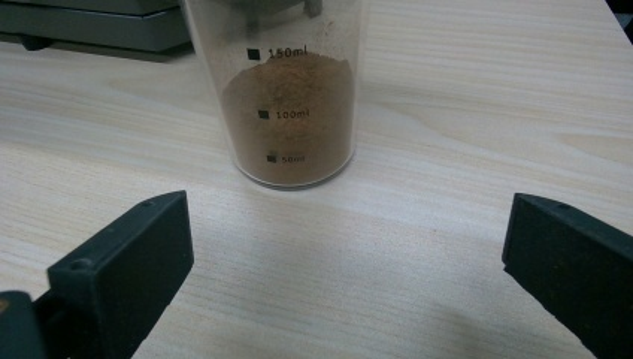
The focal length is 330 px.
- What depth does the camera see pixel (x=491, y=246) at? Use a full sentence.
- From the viewpoint of this photo, pixel (x=491, y=246) is 5 in away.
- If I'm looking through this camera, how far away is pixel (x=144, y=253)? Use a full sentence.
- Along the camera's viewing axis, pixel (x=144, y=253) is 3 in out.
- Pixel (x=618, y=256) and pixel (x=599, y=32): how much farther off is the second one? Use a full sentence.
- The range offset of pixel (x=599, y=32) beyond pixel (x=618, y=256) is 7 in.
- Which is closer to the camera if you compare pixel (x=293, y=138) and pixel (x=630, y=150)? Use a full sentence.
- Of pixel (x=293, y=138) and pixel (x=630, y=150), the one in front from the camera's view is pixel (x=293, y=138).
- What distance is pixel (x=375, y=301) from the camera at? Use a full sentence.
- The image puts pixel (x=375, y=301) at a depth of 5 in.
